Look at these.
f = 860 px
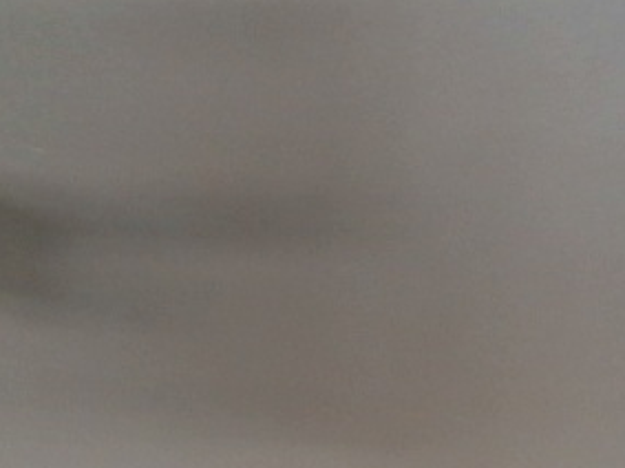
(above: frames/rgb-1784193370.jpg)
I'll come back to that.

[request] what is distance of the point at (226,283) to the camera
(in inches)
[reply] 21.4
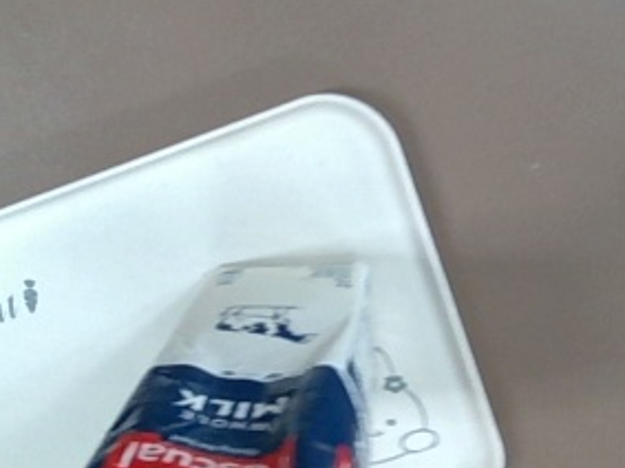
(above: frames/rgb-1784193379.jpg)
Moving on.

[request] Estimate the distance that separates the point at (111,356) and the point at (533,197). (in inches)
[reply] 8.4
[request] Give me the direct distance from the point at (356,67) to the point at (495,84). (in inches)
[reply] 2.4
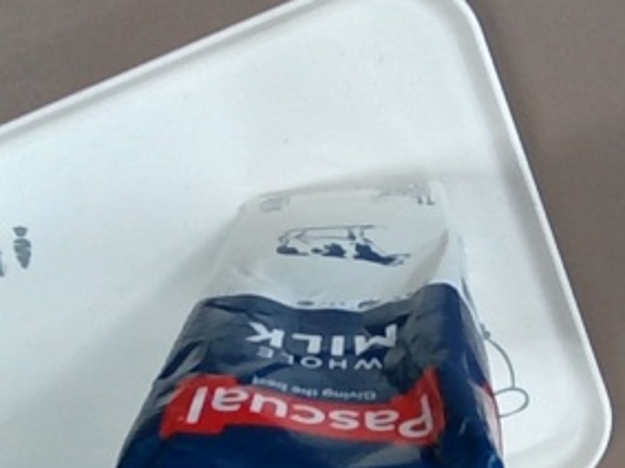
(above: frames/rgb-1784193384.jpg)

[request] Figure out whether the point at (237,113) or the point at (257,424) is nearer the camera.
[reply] point at (257,424)
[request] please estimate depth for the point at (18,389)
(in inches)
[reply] 13.8
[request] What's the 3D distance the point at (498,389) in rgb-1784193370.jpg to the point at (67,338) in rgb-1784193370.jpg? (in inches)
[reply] 11.2
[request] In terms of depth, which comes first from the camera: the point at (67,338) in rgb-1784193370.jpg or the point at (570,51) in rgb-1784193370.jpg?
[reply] point at (570,51) in rgb-1784193370.jpg
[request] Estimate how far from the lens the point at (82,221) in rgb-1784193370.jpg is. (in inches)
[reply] 21.4
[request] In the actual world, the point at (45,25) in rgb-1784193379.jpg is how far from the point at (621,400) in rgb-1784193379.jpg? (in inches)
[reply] 12.6
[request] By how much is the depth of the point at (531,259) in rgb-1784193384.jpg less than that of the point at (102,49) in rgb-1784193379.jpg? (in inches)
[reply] 2.5
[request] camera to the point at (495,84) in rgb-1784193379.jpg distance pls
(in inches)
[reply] 14.7
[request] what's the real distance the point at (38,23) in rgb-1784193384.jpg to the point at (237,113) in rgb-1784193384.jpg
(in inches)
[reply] 3.1
